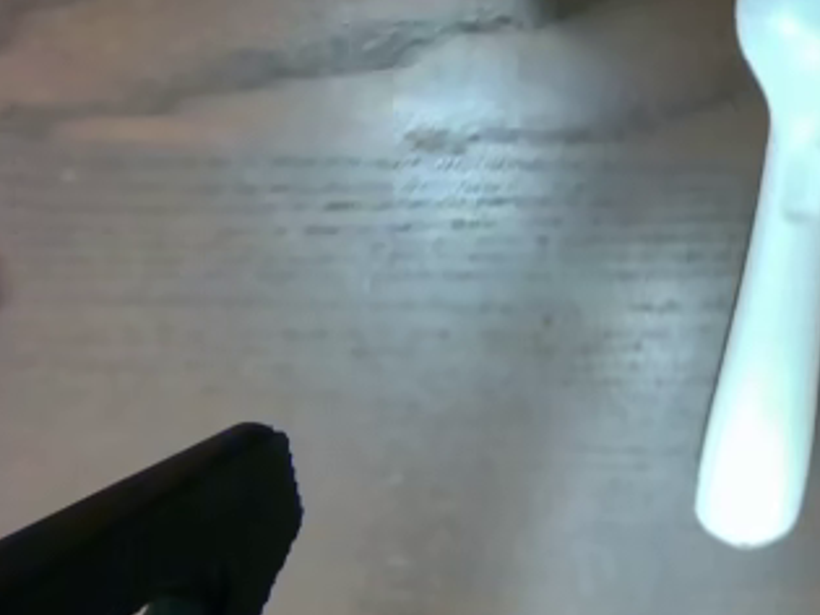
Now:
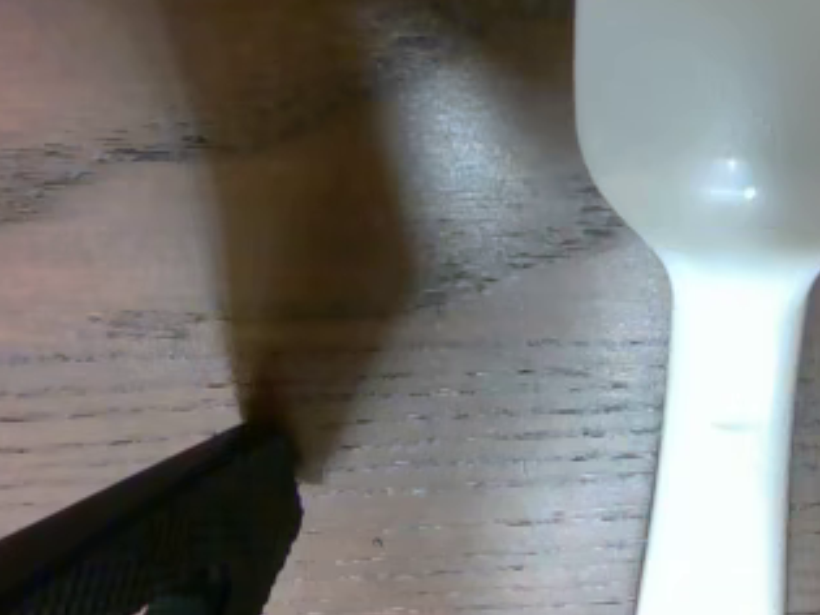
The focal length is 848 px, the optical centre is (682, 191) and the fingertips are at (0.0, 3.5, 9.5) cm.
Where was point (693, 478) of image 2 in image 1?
[770, 256]
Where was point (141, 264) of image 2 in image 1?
[448, 99]
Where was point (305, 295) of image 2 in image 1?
[539, 127]
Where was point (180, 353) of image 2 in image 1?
[454, 163]
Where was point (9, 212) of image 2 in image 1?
[382, 61]
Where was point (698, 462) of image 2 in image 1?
[774, 244]
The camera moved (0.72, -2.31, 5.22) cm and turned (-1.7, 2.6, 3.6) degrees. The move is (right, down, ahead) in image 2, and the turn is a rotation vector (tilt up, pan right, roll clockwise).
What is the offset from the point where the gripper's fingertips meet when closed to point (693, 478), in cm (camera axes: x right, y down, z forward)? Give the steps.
Match in image 1: (770, 256)
Lens distortion: small
Without the rotation = (770, 256) rotated by (1.7, -2.6, -3.6) degrees = (734, 226)
Parallax in y = 226 − 478 = -252 px
Pixels from centre = 226 − 191 = 35 px
Depth = (focal length × move down − pixels from centre × move ahead) / parallax = (848 × (-2.31) − 35 × 5.22) / (-252) = (-1958.88 − 182.7) / (-252) = -2141.58 / (-252) = 8.5 cm
Right of the camera = (x − centre x) × depth / focal length = (693 − 682) × 8.5 / 848 = 0.1 cm
Down from the camera = (y − centre y) × depth / focal length = (478 − 191) × 8.5 / 848 = 2.9 cm
Offset = (right, down, depth) − fingertips = (0.1, 2.9, 8.5) − (0.0, 3.5, 9.5) = (0.1, -0.6, -1.0) cm
Between the fingers? yes
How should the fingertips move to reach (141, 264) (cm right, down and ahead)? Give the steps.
Match in image 1: (448, 99)
Lens distortion: small
Without the rotation = (448, 99) rotated by (1.7, -2.6, -3.6) degrees = (399, 88)
Parallax in x = 399 − 141 = 258 px
Pixels from centre = 399 − 682 = -283 px
Depth = (focal length × move right − pixels from centre × move ahead) / parallax = (848 × 0.72 − (-283) × 5.22) / 258 = (610.56 − (-1477.26)) / 258 = 2087.82 / 258 = 8.1 cm
Right of the camera = (x − centre x) × depth / focal length = (141 − 682) × 8.1 / 848 = -5.2 cm
Down from the camera = (y − centre y) × depth / focal length = (264 − 191) × 8.1 / 848 = 0.7 cm
Offset = (right, down, depth) − fingertips = (-5.2, 0.7, 8.1) − (0.0, 3.5, 9.5) = (-5.2, -2.8, -1.4) cm
Between the fingers? no
